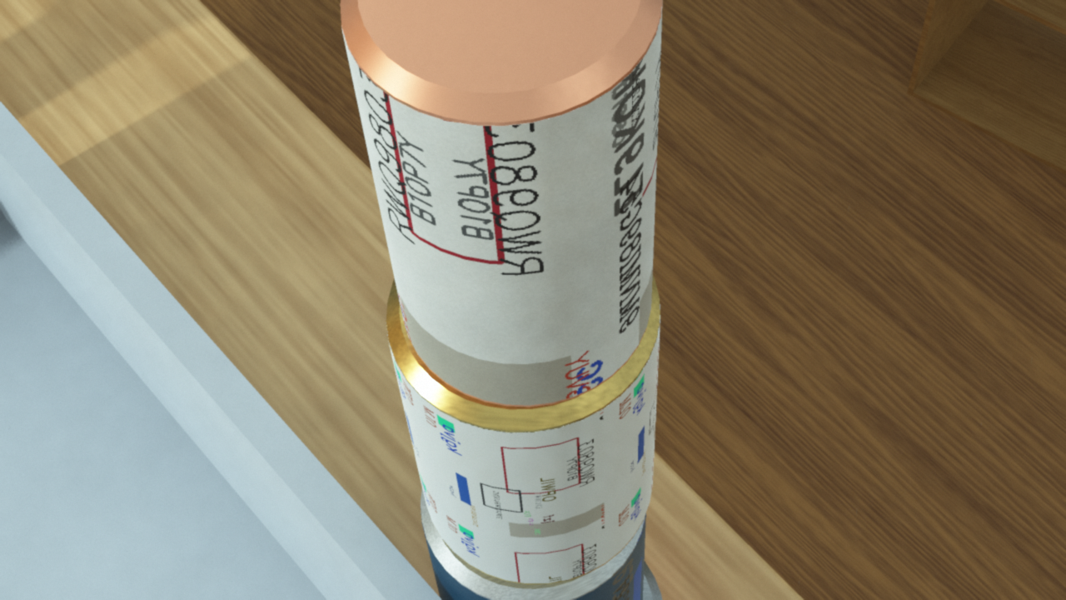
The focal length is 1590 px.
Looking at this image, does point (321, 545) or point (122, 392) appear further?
point (122, 392)

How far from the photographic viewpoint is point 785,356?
172.8cm

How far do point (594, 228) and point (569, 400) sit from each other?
7.5 centimetres

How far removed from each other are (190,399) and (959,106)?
145.5cm

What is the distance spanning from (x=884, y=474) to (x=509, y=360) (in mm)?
1327

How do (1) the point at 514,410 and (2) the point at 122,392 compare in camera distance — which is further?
(2) the point at 122,392

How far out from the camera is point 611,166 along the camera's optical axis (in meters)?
0.33

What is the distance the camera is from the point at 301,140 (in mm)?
784

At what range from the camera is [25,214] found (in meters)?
0.69

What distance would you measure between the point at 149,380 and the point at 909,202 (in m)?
1.30

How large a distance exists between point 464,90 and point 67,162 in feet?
1.72

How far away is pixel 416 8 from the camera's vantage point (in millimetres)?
318

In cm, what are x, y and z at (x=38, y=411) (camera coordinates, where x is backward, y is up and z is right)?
(-70.4, -4.9, -21.9)

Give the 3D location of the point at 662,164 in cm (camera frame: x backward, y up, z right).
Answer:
(-187.6, 16.0, 15.3)

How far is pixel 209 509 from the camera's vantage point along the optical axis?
26.55 inches

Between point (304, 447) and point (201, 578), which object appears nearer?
point (304, 447)

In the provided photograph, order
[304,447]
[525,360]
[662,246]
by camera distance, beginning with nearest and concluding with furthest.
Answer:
[525,360], [304,447], [662,246]

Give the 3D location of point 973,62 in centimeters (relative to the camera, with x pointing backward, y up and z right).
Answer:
(-193.1, 28.8, 53.6)

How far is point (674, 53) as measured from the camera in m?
1.97

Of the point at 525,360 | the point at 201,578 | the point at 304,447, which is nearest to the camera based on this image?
the point at 525,360

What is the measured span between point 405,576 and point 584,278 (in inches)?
7.95

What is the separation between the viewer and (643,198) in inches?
14.07

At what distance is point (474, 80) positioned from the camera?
1.009 ft
